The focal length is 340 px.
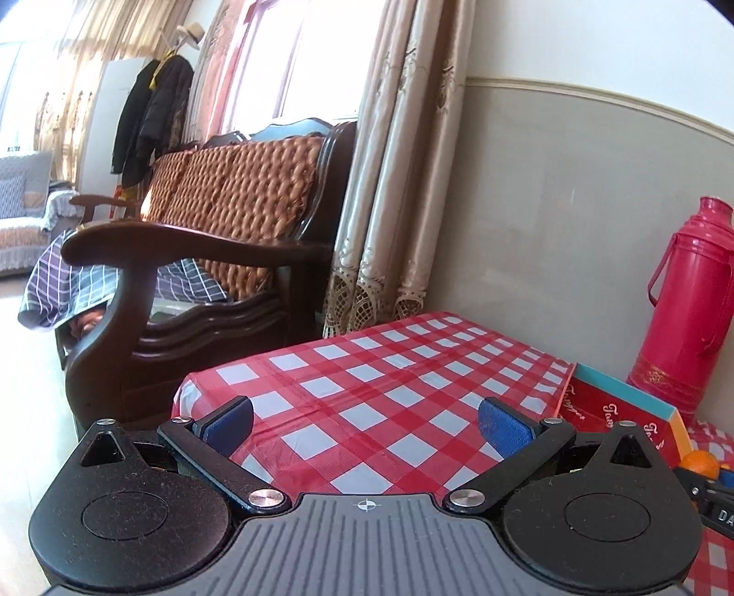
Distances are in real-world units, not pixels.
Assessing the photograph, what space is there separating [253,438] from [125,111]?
2279 millimetres

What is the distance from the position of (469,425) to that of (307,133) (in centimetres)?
84.9

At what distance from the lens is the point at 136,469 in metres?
0.060

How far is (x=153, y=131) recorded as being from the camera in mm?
1435

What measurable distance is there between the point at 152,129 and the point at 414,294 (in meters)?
1.794

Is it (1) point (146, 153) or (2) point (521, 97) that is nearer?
(2) point (521, 97)

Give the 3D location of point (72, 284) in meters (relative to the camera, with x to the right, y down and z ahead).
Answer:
(-0.745, -0.082, 0.626)

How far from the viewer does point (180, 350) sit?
57.4cm

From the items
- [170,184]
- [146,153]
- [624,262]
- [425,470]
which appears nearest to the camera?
[425,470]

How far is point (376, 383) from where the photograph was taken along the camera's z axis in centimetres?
35.6

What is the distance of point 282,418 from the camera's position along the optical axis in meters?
0.264

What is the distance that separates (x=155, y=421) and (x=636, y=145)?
41.75 inches

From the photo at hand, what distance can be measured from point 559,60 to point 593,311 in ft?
1.773

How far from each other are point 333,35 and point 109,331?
4.077 ft

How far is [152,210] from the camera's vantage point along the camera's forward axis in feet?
4.699

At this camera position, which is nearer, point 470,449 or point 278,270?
point 470,449

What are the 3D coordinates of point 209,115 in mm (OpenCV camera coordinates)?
(-818, -1053, 1422)

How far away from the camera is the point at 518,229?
617mm

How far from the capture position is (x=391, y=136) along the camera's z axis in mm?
604

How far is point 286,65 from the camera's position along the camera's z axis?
1.140 meters

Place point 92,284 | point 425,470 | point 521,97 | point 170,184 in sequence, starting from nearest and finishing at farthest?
point 425,470, point 521,97, point 92,284, point 170,184

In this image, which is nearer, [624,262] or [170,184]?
[624,262]

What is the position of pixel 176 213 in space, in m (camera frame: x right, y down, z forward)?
(-0.778, -0.425, 1.208)
